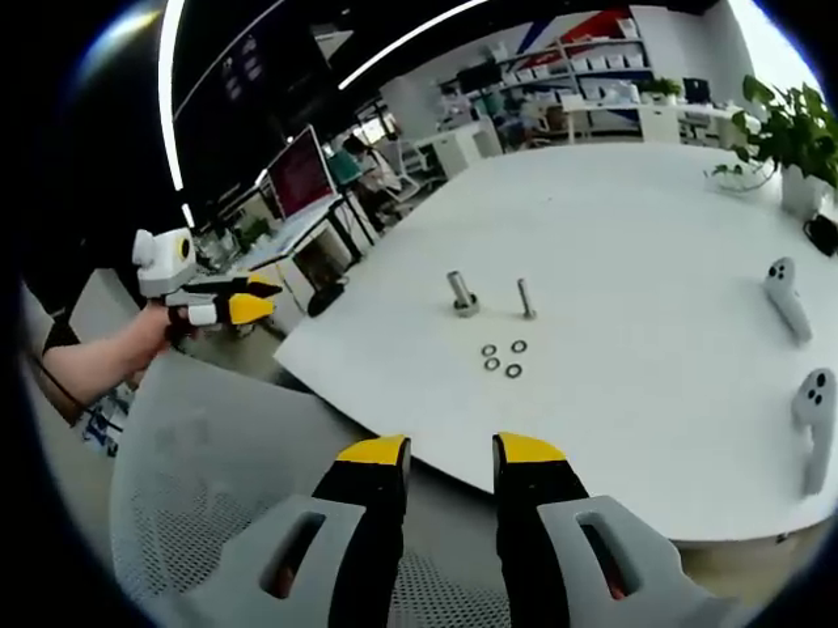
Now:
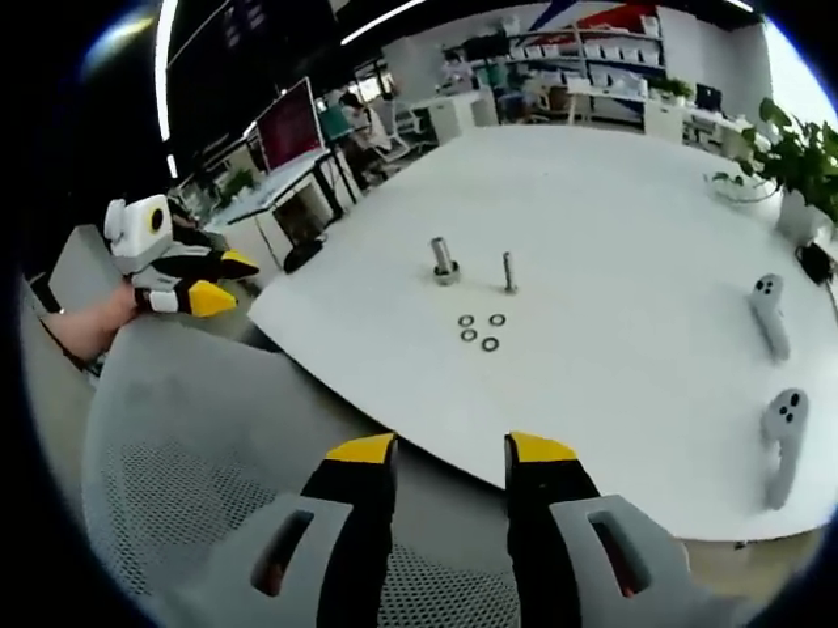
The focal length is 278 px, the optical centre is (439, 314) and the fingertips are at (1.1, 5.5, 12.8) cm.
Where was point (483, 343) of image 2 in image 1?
[507, 370]
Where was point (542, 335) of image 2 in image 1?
[563, 356]
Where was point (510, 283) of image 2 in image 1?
[527, 308]
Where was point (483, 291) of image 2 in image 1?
[503, 319]
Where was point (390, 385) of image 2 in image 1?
[419, 418]
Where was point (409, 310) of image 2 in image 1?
[432, 345]
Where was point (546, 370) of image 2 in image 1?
[569, 390]
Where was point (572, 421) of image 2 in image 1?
[598, 437]
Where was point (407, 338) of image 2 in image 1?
[432, 371]
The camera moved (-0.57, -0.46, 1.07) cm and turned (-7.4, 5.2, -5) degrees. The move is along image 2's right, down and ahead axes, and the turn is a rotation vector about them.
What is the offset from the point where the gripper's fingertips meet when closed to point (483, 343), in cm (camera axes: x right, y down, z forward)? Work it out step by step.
In image 1: (507, 370)
Lens distortion: small
Without the rotation = (507, 370) rotated by (7.4, -5.2, 5) degrees = (476, 337)
Shift in x = 476 − 483 = -7 px, too small to triangulate
Depth ≈ 30.6 cm
Right of the camera = (x − centre x) × depth / focal length = (483 − 439) × 30.6 / 278 = 4.8 cm
Down from the camera = (y − centre y) × depth / focal length = (343 − 314) × 30.6 / 278 = 3.2 cm
From the fingertips = (right, down, depth) − fingertips = (4.8, 3.2, 30.6) − (1.1, 5.5, 12.8) = (3.7, -2.3, 17.8) cm
Would the fingertips close on that exact spot? no
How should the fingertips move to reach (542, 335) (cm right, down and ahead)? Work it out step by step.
In image 1: (563, 356)
Lens distortion: too large to triangulate
Depth ≈ 28.9 cm
Right of the camera ≈ 11.2 cm
Down from the camera ≈ 2.3 cm
From the fingertips = (right, down, depth) − fingertips = (11.2, 2.3, 28.9) − (1.1, 5.5, 12.8) = (10.1, -3.2, 16.1) cm
Would the fingertips close on that exact spot? no
